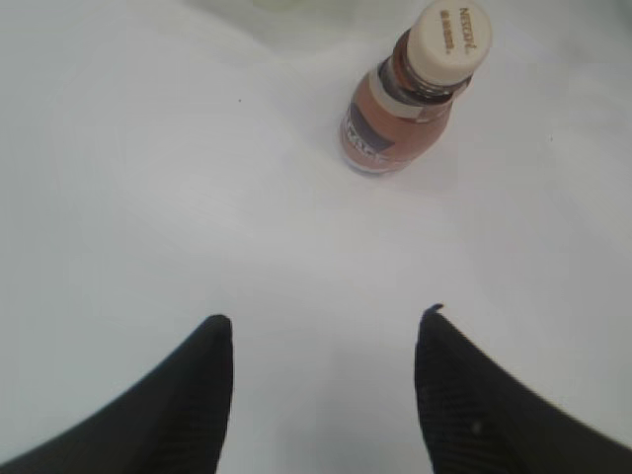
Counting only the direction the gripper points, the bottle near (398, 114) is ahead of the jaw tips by 5.9 in.
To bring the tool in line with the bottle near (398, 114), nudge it right.
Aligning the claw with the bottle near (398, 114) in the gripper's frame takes 1.5 in right and 1.4 in up.
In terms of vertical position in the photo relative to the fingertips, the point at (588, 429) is further down.
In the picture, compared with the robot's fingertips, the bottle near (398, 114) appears higher.
